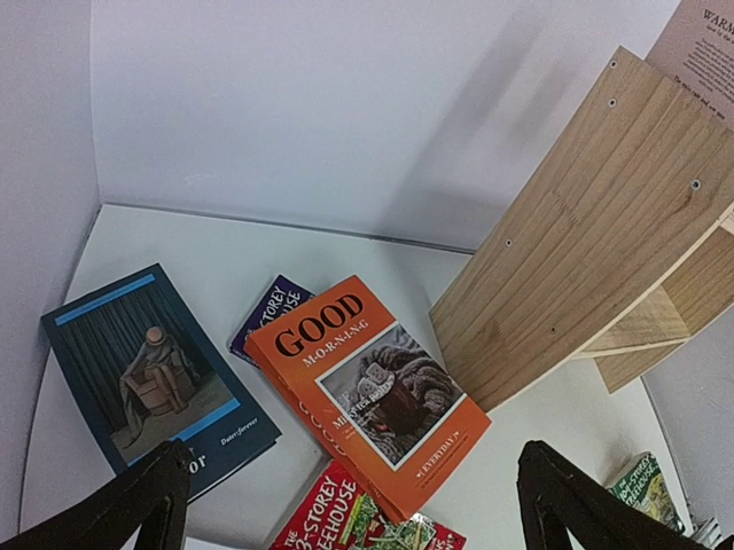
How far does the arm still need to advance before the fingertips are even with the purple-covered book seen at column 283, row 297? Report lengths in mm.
Approximately 400 millimetres.

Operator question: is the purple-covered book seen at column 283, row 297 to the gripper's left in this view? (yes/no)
Yes

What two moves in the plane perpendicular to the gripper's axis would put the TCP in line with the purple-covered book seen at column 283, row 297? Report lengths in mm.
101 millimetres to the left, then 175 millimetres down.

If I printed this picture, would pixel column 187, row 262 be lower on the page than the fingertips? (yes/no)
No.

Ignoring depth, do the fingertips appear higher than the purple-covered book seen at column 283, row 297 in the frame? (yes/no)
No.

